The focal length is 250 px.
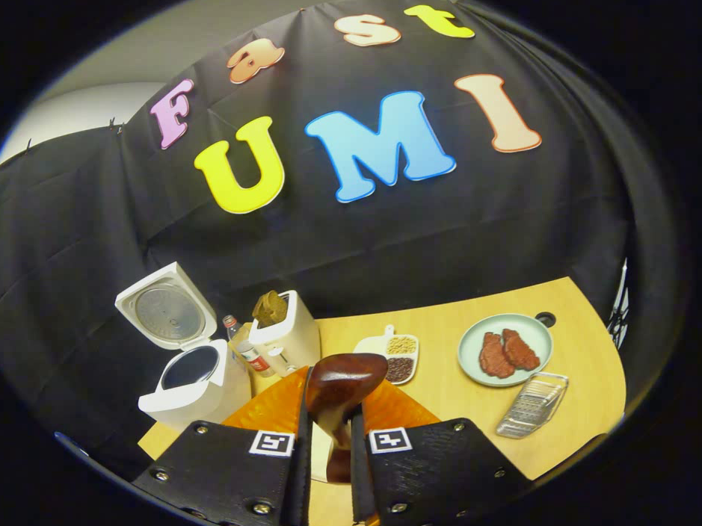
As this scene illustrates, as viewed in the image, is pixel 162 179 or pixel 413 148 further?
pixel 162 179

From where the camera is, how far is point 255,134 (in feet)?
1.865

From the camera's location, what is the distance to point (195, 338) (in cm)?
52.0

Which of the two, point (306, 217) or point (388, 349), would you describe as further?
point (306, 217)

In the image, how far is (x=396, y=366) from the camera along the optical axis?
0.464 meters

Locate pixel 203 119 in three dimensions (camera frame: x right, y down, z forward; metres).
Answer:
(-0.480, -0.559, 0.557)

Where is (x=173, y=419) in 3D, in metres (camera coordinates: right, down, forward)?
(-0.297, 0.311, 0.239)

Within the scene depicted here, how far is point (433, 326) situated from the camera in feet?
1.820

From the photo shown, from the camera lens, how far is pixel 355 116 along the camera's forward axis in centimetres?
53.0

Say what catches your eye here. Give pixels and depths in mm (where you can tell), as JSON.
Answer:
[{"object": "wooden spoon", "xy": [345, 378]}, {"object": "wooden table", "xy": [446, 397], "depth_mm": 355}, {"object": "open cooker", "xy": [188, 382]}, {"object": "white toaster", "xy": [290, 337], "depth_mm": 480}, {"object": "metal grater", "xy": [532, 415]}, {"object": "small bottle", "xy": [244, 348], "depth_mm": 494}]

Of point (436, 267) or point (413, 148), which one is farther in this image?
point (436, 267)

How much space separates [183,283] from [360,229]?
0.491 meters

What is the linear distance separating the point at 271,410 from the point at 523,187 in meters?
0.743

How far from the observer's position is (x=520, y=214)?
0.548 m

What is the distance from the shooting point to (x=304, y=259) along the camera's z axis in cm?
73.8

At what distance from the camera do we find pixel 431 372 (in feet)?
1.402

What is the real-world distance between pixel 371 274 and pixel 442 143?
47.6 cm

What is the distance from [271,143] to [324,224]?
1.042 feet
